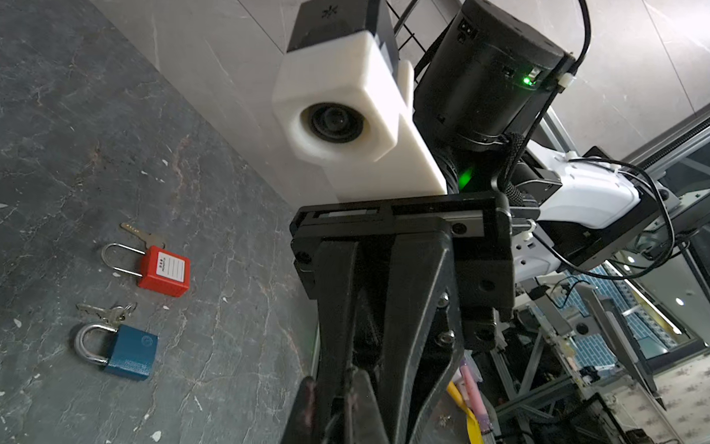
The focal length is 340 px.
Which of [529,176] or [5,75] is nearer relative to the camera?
[529,176]

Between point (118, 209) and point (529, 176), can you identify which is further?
point (118, 209)

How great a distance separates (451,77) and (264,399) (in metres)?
0.365

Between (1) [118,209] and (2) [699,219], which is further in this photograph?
(2) [699,219]

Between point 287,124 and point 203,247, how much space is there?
0.389 metres

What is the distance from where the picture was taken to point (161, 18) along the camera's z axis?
595 mm

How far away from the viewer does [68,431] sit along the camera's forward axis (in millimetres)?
235

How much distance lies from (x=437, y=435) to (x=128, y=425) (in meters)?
0.542

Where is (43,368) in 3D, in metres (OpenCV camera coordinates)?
(-0.230, 0.101, 0.241)

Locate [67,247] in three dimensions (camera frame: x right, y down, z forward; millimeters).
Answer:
(-266, 22, 298)

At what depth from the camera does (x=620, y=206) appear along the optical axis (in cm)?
38.0

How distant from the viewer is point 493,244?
149mm

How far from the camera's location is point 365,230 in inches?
5.74

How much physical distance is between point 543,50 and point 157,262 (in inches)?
14.39

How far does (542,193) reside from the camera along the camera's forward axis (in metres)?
0.277

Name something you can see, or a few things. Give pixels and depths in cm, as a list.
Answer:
- red padlock (164, 271): 34.6 cm
- blue padlock (131, 352): 28.5 cm

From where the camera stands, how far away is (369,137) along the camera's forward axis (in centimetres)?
10.1

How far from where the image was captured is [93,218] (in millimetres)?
335
